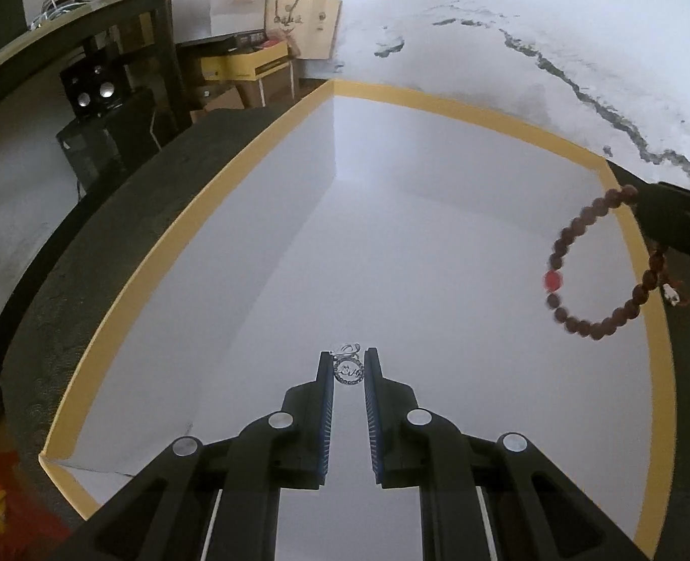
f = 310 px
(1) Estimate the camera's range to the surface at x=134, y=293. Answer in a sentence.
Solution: Looking through the camera, the surface at x=134, y=293 is about 4.2 in away.
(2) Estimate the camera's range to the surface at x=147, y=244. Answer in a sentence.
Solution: Looking through the camera, the surface at x=147, y=244 is about 10.2 in away.
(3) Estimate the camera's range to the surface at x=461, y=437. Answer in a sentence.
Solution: Looking through the camera, the surface at x=461, y=437 is about 2.8 in away.
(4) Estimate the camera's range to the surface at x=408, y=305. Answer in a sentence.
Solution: Looking through the camera, the surface at x=408, y=305 is about 8.7 in away.
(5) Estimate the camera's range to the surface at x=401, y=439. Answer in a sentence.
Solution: Looking through the camera, the surface at x=401, y=439 is about 3.0 in away.
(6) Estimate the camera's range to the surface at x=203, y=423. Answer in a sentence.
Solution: Looking through the camera, the surface at x=203, y=423 is about 6.6 in away.
